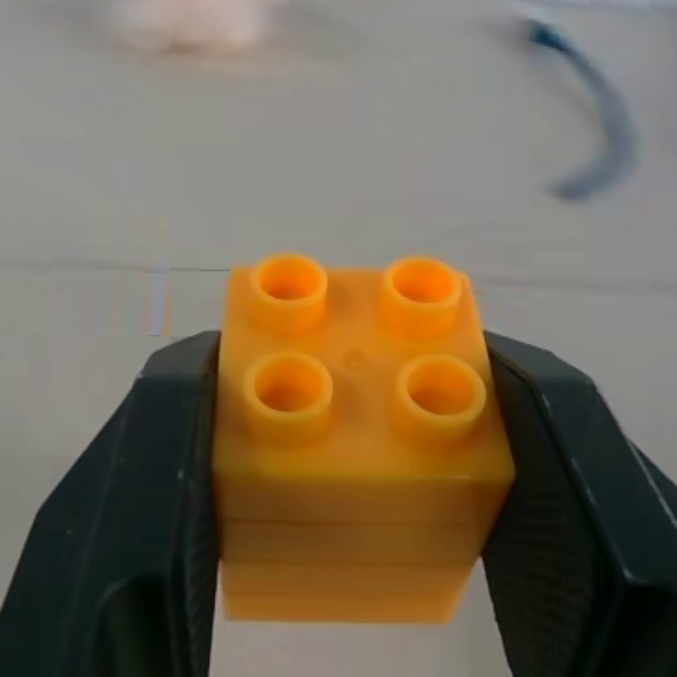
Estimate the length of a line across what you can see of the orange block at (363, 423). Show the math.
Real size ≈ 4.4 cm
Edge pixels: (361, 621), (366, 270)
Size in pixels = √((366 − 361)² + (621 − 270)²) = 351 px
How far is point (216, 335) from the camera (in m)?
0.09
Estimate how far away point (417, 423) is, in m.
0.07
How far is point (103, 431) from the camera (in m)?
0.07
